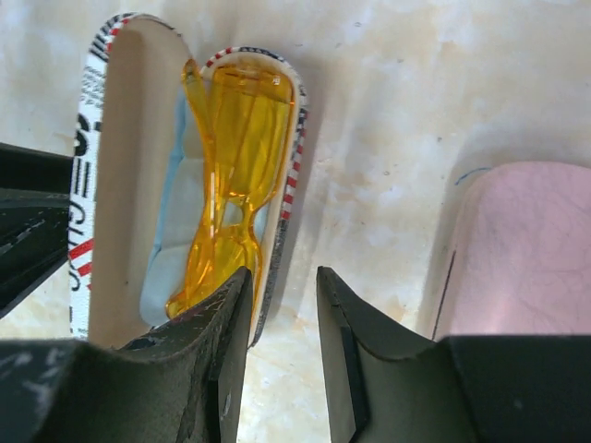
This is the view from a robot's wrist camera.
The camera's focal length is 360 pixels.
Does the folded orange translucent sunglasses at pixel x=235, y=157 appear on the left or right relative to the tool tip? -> Left
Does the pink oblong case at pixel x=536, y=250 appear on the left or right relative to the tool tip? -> Right
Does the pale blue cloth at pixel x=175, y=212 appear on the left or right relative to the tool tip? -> Left
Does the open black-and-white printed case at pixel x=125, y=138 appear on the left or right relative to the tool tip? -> Left
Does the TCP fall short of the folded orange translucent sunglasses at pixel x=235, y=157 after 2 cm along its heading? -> Yes
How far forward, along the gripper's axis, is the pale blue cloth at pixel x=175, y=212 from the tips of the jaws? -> 1.6 in
